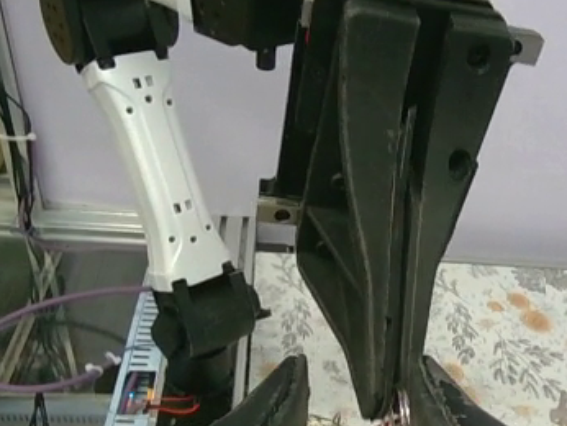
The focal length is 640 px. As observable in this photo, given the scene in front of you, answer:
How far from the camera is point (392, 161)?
0.198m

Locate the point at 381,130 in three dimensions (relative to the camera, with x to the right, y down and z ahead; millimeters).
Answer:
(30, -25, 197)

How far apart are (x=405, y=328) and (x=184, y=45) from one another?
662 millimetres

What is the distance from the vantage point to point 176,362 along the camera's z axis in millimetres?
616

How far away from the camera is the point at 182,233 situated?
560 millimetres

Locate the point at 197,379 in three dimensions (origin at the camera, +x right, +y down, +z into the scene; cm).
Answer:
(-8.3, 16.2, 62.6)

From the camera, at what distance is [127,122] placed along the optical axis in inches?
21.34

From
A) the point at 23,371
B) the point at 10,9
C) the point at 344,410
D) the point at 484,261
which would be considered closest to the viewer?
the point at 344,410

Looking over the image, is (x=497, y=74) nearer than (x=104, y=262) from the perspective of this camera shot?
Yes

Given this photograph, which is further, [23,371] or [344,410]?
[23,371]

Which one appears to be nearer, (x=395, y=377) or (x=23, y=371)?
(x=395, y=377)

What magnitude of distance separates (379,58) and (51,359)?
616 millimetres

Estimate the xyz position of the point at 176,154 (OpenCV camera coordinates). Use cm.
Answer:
(-8.8, -4.7, 56.0)

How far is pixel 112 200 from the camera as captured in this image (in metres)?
0.904

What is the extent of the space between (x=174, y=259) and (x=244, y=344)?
19.8 cm

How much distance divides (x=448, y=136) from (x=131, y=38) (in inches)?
15.63

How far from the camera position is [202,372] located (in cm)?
62.3

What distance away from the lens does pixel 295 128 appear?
0.226 metres

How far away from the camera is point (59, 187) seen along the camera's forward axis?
89.4cm

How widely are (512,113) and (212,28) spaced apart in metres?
0.576

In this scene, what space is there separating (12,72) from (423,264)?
0.716 metres

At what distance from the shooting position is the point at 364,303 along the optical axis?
0.197 m

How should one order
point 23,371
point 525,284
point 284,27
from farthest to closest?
point 525,284
point 23,371
point 284,27
